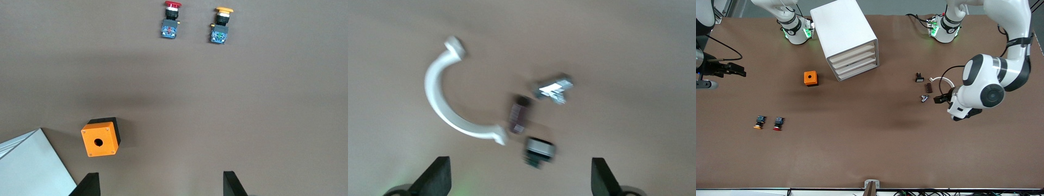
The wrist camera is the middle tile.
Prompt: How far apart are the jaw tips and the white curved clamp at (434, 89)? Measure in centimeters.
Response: My estimate: 28.7 centimeters.

